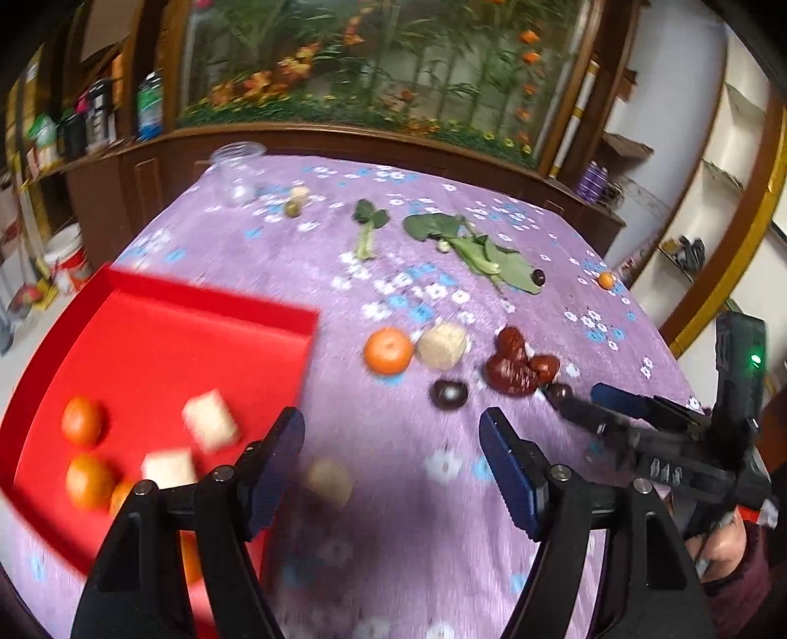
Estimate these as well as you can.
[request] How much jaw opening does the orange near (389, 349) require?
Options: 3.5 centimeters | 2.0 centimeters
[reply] 3.5 centimeters
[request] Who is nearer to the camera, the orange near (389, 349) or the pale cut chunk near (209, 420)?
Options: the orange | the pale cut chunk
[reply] the pale cut chunk
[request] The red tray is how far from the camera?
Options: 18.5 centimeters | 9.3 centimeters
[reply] 18.5 centimeters
